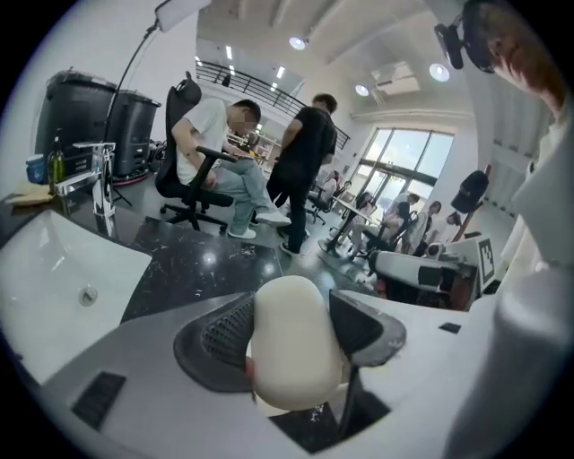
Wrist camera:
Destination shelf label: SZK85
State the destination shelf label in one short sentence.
The destination shelf label is SZK85.
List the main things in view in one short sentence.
There is a sink with a faucet, a dark countertop, a pale rounded object in a gripper, office chairs, several people, black bins and large windows.
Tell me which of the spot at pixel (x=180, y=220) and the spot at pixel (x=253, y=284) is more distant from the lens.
spot at pixel (x=180, y=220)
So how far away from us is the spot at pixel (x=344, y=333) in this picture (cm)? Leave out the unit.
6.7
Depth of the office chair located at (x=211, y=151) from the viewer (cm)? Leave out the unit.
60.9
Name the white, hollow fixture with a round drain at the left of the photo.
A sink basin
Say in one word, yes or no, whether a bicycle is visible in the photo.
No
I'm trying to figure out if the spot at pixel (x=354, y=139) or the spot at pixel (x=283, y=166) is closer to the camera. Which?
spot at pixel (x=283, y=166)
